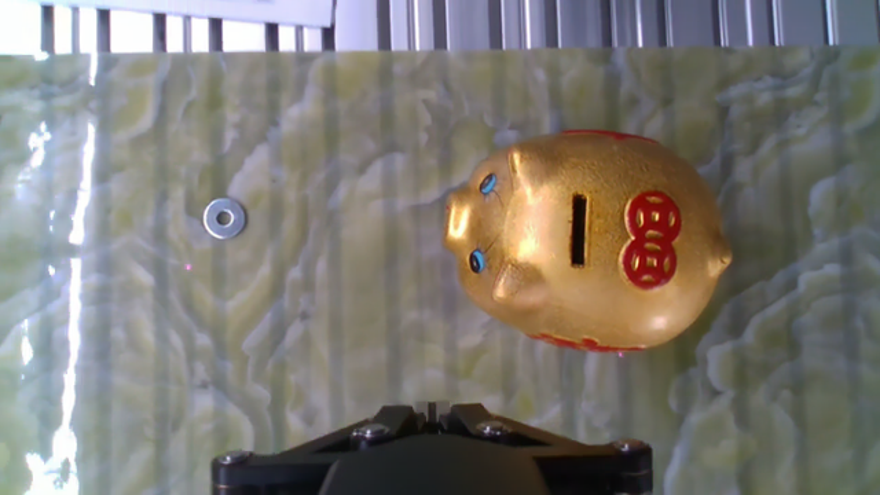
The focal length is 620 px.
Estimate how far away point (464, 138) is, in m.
0.441
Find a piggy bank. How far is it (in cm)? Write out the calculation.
Position in the image: (585, 241)
Edges: (444, 241), (726, 241)
Span in pixels = 726 - 444 = 282 px
Real span ~ 15.6 cm
Depth = focal length * real span / span in pixels = 620 * 15.6 / 282 = 34.3 cm
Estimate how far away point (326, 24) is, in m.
0.444
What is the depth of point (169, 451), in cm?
42.7
